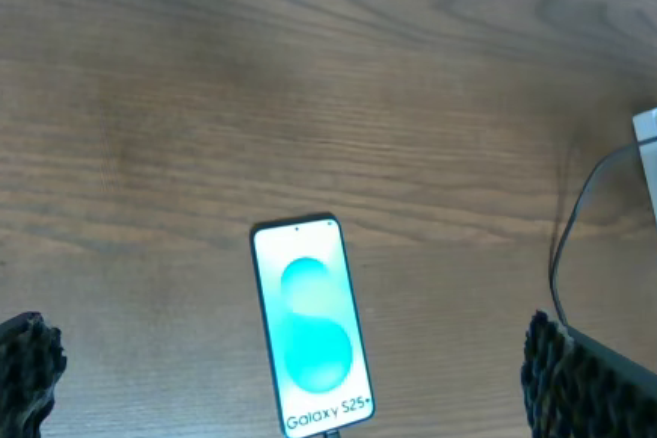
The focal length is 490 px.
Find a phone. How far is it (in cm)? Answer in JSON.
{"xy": [311, 319], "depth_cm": 37.7}
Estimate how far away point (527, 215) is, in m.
0.480
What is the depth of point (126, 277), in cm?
34.9
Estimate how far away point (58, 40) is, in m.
0.371
